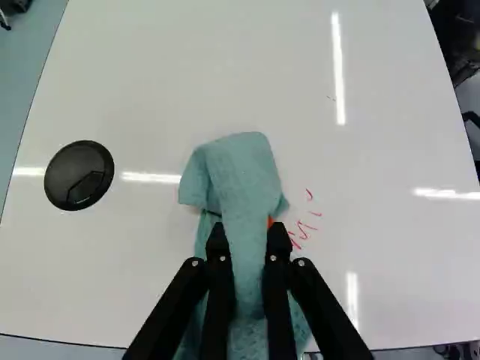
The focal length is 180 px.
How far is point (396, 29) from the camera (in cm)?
26.4
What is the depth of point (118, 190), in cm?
19.4
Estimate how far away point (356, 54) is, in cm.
25.0
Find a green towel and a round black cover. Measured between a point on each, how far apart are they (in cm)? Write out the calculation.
Green towel: pixel (243, 187), depth ≈ 16.6 cm
Round black cover: pixel (79, 175), depth ≈ 19.5 cm
Offset across the image ≈ 18.2 cm
Depth offset = 19.5 - 16.6 = 2.9 cm
Distance = √(offset across the image² + depth offset²) = √(18.2² + 2.9²) = 18.4 cm
